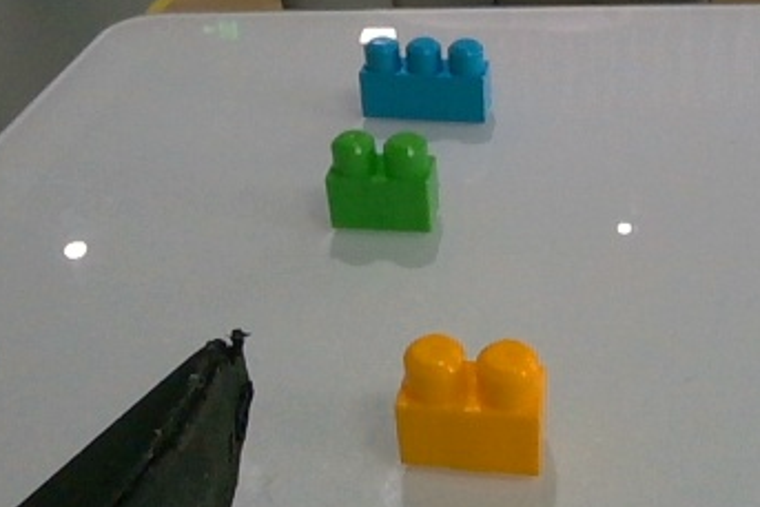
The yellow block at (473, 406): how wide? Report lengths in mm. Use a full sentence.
The breadth of the yellow block at (473, 406) is about 63 mm.
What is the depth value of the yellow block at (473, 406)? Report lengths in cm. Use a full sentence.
The distance between the lens and the yellow block at (473, 406) is 37.7 cm.
